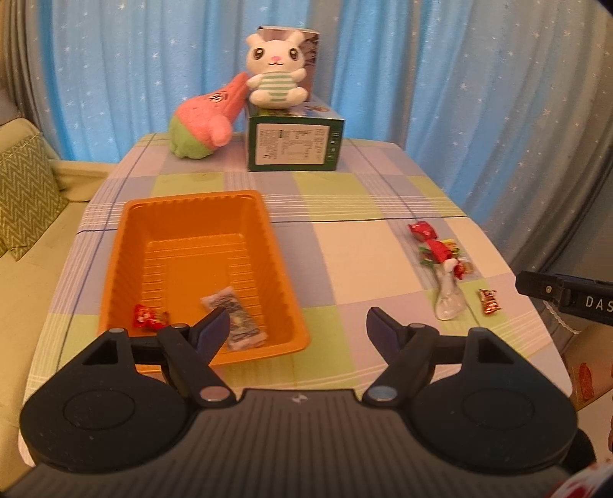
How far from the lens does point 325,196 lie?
565 mm

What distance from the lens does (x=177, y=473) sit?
0.034m

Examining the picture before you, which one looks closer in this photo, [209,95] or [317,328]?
[317,328]

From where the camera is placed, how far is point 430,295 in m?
0.405

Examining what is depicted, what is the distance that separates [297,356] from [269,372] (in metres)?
0.039

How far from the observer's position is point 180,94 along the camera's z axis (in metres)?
0.818

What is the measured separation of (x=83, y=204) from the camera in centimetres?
96.3

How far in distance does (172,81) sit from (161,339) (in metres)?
0.985

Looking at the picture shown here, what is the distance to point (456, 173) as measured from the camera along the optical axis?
0.920 meters

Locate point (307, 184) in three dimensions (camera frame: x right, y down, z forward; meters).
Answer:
(0.016, -0.119, 0.586)

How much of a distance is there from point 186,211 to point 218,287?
0.129 metres

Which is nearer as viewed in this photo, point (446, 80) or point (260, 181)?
point (260, 181)

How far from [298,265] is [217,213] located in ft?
0.482

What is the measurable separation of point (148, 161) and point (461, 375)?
27.76 inches

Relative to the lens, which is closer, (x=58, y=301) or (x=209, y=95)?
(x=58, y=301)

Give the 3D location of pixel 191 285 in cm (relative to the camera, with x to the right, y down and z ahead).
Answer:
(-14.5, 5.8, 36.5)

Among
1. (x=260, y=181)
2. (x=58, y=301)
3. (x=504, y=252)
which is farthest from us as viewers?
(x=504, y=252)

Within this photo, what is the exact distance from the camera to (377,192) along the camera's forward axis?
603 mm

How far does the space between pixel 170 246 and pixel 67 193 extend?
1.005 m

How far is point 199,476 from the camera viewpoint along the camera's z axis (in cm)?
3.5

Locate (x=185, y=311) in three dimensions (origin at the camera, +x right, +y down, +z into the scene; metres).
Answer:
(-0.143, 0.087, 0.333)

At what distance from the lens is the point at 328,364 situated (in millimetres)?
309

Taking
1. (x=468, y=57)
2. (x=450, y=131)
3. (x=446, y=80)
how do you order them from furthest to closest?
(x=450, y=131), (x=446, y=80), (x=468, y=57)
